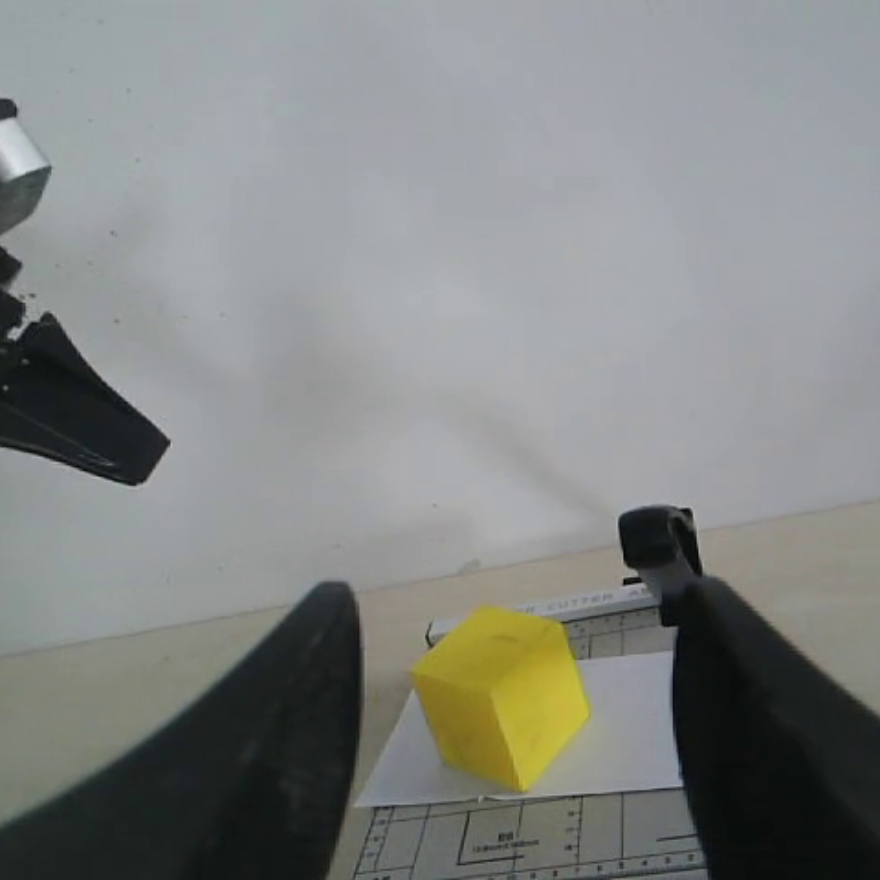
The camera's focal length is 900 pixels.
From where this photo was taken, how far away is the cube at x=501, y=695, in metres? 0.444 m
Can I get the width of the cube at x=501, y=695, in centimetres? 8.8 cm
